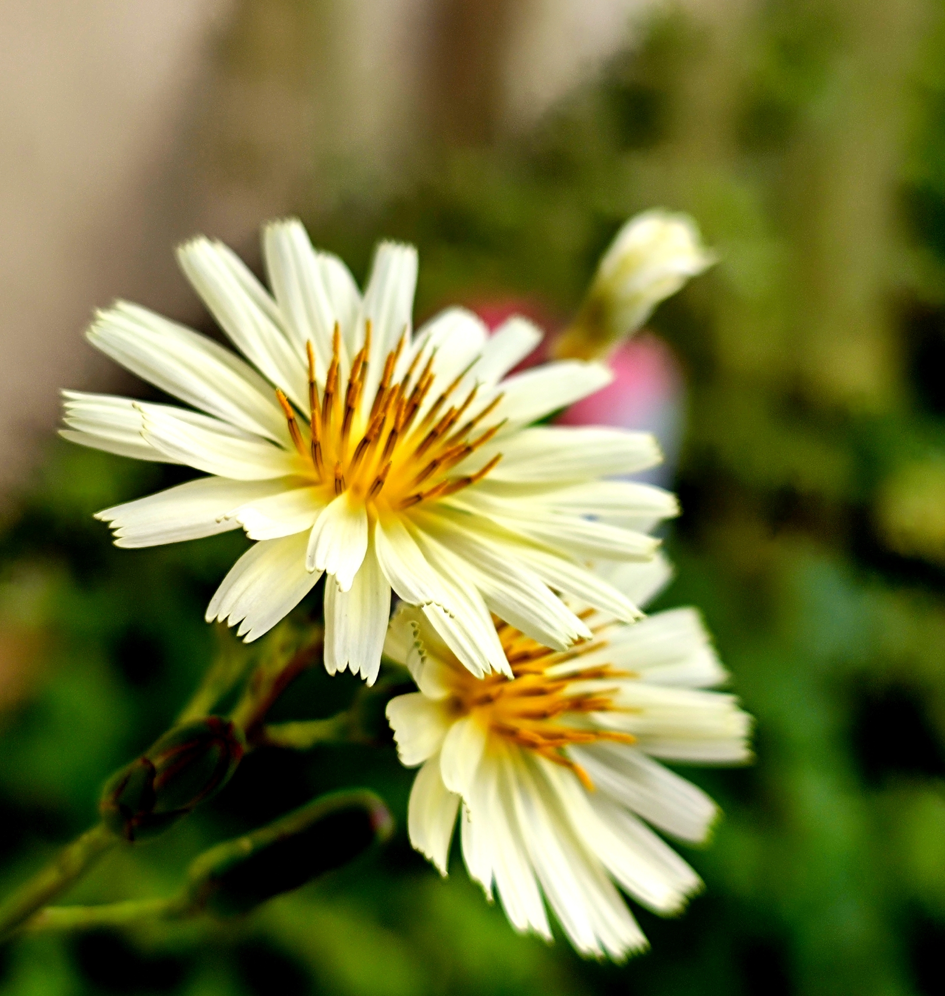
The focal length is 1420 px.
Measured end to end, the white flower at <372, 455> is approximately 2.2 cm.
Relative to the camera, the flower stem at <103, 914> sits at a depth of 5.4 cm.
